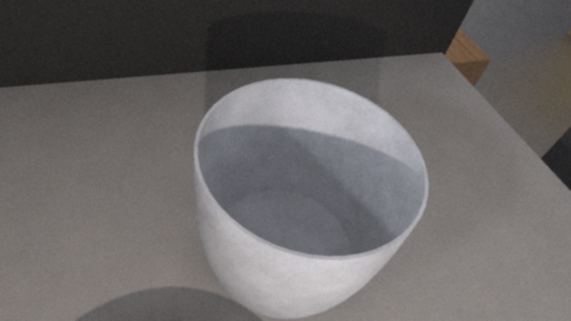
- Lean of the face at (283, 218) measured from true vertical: 90°
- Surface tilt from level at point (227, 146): 86°
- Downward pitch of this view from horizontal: 48°
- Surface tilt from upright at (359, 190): 8°
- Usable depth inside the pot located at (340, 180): 176mm
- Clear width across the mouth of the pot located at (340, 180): 216mm
